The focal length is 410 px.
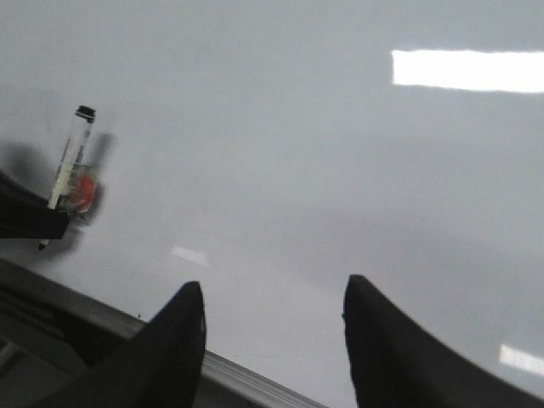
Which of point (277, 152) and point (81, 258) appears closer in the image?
point (277, 152)

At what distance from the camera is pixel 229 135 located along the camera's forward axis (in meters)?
0.355

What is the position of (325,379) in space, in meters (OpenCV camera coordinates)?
(0.036, 0.132, 0.301)

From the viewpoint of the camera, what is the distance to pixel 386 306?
0.315 ft

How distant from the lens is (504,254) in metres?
0.264

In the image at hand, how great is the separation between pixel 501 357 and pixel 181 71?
33.4 cm

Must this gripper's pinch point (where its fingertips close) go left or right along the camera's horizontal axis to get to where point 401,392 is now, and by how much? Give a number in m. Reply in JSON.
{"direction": "right", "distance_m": 0.021}

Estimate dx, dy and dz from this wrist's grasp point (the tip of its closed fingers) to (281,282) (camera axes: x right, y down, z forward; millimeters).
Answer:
(4, 36, 204)

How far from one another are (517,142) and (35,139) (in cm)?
44.4

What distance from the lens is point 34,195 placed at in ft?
1.162

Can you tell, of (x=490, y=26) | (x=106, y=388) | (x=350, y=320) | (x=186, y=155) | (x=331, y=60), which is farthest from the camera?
(x=186, y=155)

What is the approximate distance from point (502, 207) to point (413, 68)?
0.378ft

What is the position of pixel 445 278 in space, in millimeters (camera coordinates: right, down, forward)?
(113, 55, 277)

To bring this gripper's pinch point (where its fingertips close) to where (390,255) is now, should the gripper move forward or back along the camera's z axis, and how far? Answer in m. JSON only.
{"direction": "forward", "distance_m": 0.176}

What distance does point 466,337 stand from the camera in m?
0.270

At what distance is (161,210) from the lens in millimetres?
372

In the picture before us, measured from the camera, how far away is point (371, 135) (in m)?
0.308

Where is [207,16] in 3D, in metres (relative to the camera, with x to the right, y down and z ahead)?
(-0.061, -0.161, 0.379)

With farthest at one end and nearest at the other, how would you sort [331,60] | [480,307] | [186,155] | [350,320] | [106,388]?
1. [186,155]
2. [331,60]
3. [480,307]
4. [350,320]
5. [106,388]

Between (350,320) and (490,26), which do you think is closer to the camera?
(350,320)

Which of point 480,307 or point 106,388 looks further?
point 480,307

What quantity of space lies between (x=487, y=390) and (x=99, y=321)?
0.371 metres

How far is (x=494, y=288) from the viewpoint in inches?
10.44

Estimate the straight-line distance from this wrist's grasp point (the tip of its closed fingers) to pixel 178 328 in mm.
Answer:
37

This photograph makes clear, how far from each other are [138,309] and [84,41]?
27.8 cm

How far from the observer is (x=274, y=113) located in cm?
34.1

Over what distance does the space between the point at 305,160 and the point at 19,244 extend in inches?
12.33
